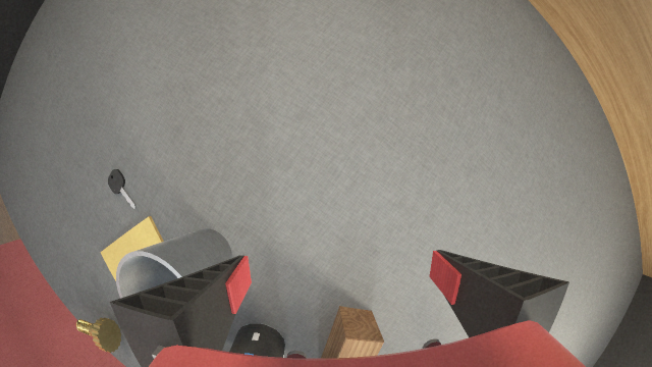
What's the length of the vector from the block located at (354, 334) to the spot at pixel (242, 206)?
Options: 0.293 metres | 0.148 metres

0.148 metres

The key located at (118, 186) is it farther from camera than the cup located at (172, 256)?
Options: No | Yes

Yes

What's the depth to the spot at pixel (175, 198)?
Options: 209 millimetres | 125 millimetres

209 millimetres

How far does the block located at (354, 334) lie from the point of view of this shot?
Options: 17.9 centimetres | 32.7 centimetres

17.9 centimetres

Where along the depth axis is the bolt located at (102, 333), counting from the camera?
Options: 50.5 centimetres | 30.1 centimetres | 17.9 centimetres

17.9 centimetres

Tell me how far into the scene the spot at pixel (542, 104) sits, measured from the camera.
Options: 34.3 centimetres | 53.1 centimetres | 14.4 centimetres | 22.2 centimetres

22.2 centimetres

